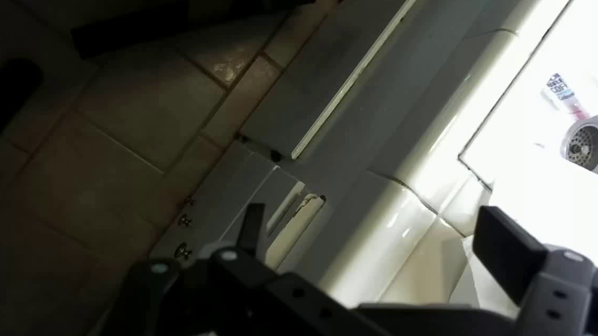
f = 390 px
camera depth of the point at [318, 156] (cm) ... 50
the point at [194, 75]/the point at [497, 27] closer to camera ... point at [497, 27]
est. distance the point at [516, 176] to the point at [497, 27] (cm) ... 13
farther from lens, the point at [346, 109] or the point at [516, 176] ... point at [346, 109]
